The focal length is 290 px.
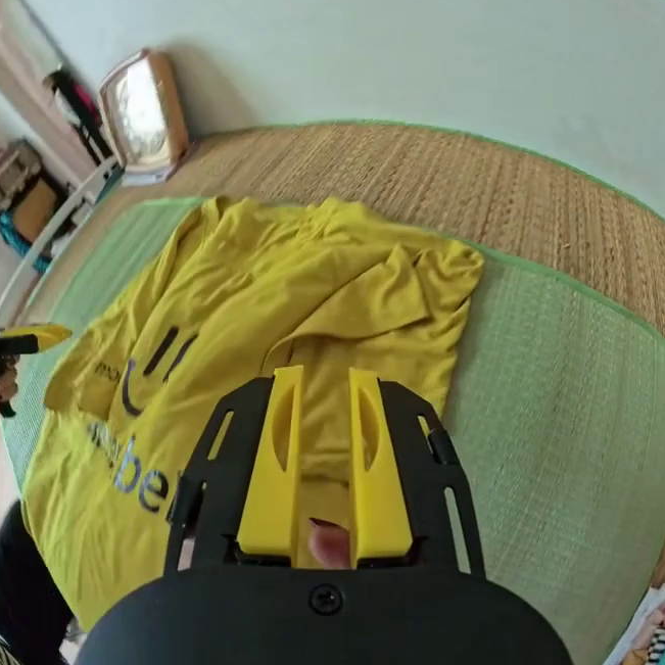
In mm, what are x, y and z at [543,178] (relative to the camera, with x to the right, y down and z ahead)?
(294, -230, 315)

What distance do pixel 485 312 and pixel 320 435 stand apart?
186 millimetres

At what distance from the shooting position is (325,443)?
0.218 m

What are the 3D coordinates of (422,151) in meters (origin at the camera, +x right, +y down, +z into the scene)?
(0.132, -0.273, 0.378)

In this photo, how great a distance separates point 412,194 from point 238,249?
230mm

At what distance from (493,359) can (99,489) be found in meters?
0.452

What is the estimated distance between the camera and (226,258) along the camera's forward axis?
1.151 feet

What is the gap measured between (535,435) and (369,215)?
0.280 meters

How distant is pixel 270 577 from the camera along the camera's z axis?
40mm

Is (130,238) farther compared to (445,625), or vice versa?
(130,238)

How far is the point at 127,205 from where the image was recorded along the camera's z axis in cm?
57.6

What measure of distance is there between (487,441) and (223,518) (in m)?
0.206

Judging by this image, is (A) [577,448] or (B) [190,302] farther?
(B) [190,302]

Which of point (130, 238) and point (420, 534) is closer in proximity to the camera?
point (420, 534)

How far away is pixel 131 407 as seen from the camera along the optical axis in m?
0.285

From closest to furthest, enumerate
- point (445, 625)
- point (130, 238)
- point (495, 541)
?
1. point (445, 625)
2. point (495, 541)
3. point (130, 238)

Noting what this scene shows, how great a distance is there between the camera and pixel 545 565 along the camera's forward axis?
134 millimetres

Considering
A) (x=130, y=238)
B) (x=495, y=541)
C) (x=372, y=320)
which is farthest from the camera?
(x=130, y=238)

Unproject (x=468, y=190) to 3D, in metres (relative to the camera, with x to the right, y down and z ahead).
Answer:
(0.171, -0.185, 0.325)

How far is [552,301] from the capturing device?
0.769 feet

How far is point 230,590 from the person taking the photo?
0.037 meters

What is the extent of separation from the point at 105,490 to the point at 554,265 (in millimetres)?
568

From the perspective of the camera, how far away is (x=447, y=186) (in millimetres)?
334
